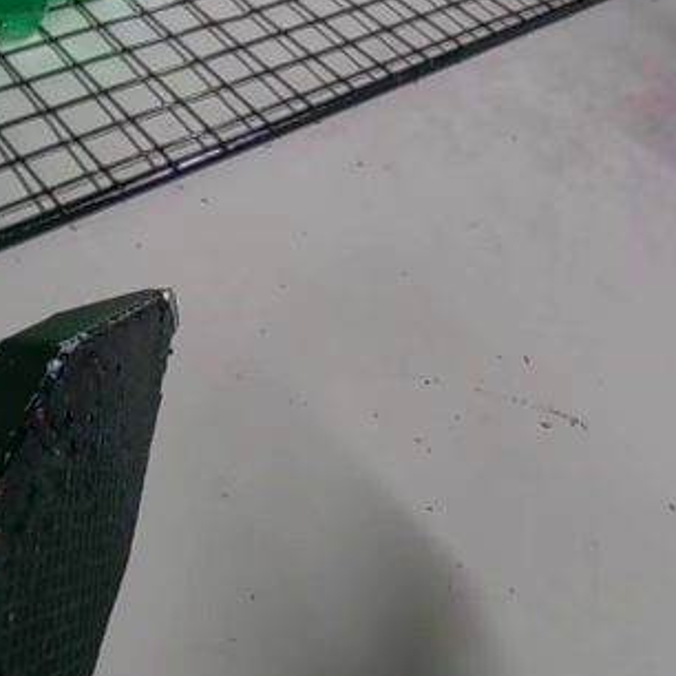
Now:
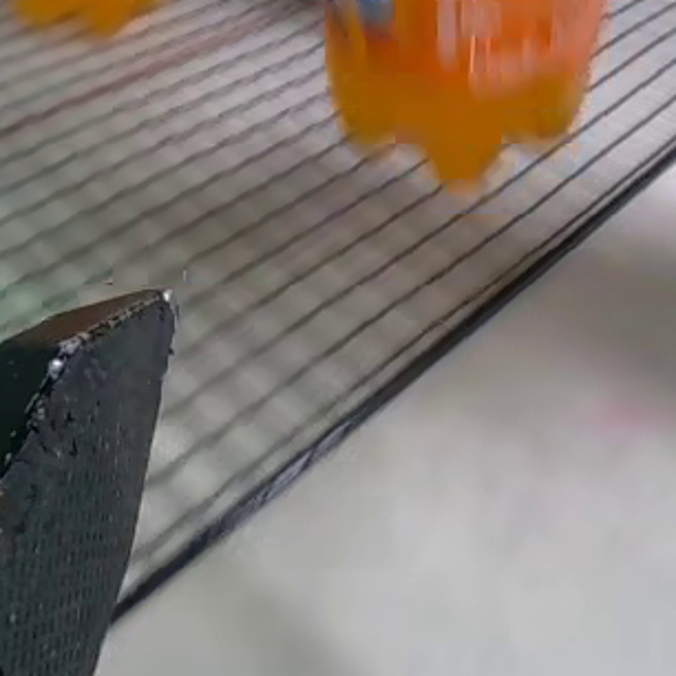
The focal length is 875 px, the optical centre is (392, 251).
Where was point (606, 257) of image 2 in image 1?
out of view
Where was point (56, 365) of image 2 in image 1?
on the gripper
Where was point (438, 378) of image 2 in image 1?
[493, 51]
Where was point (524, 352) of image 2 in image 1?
[568, 47]
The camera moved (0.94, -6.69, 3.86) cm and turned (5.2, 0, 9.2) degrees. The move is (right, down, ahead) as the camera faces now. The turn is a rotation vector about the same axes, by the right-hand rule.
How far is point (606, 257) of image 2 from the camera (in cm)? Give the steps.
Same point in image 1: out of view, so can't triangulate
Depth by eye ≈ 23.7 cm
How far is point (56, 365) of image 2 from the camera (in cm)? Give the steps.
Same point in image 1: it moves with the camera, so can't triangulate
Depth by eye ≈ 7.3 cm
